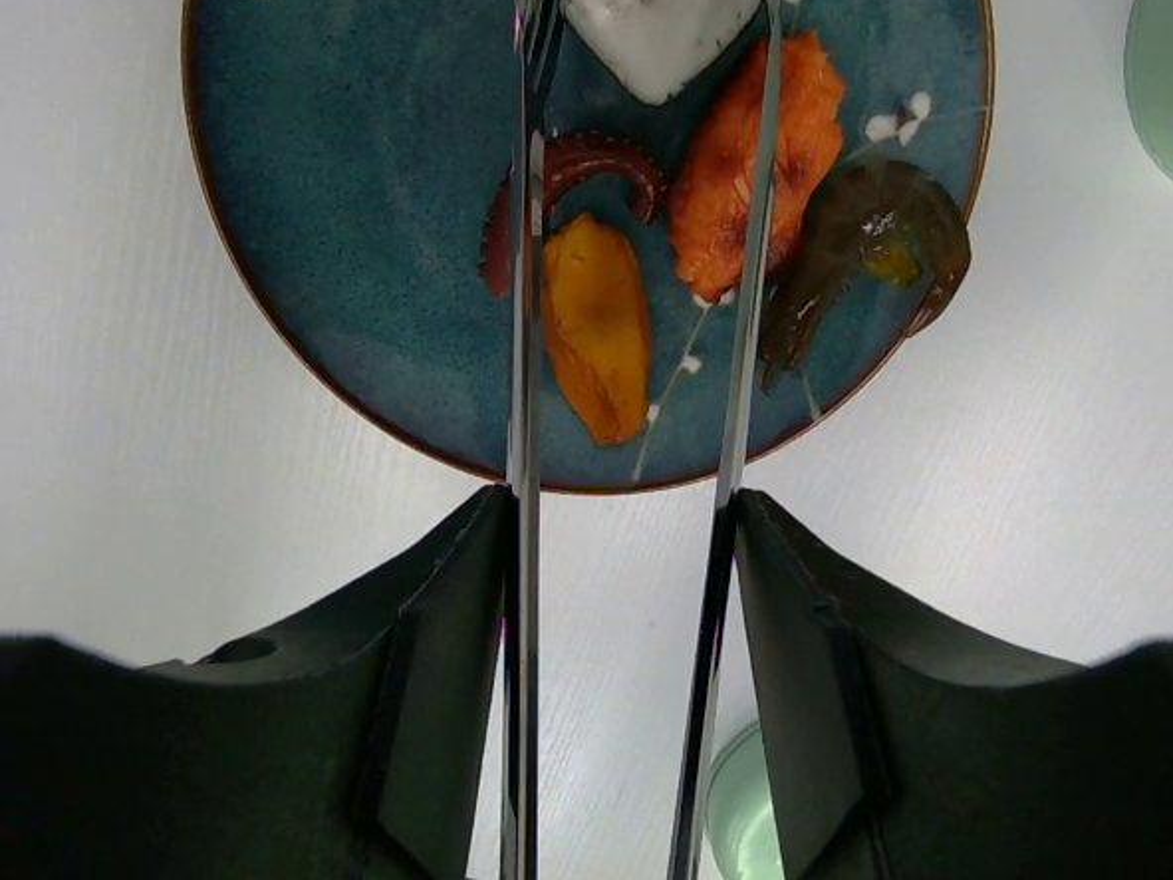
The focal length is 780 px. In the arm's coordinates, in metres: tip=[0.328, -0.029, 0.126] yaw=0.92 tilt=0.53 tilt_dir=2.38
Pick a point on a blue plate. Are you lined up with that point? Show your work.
Blue plate: at (350, 70)
Going straight down, the gripper lands at: (613, 378)
Offset right in the image ≈ -0.072 m
Offset up in the image ≈ 0.085 m
Image right, in the arm's axes = (cos(yaw), sin(yaw)) = (cos(0.92), sin(0.92)) = (0.606, 0.796)
Image up, in the arm's axes = (-sin(yaw), cos(yaw)) = (-0.796, 0.606)
Move = offset right · image right + offset up · image up = -0.072 · (0.606, 0.796) + 0.085 · (-0.796, 0.606) = (-0.111, -0.006) m
Goal = tip + move = (0.328, -0.029) + (-0.111, -0.006) = (0.217, -0.035) m
Distance to move = √((-0.111)² + (-0.006)²) = 0.111 m
Lined up (within 0.02 m)? 0.111 ≥ 0.02, so no
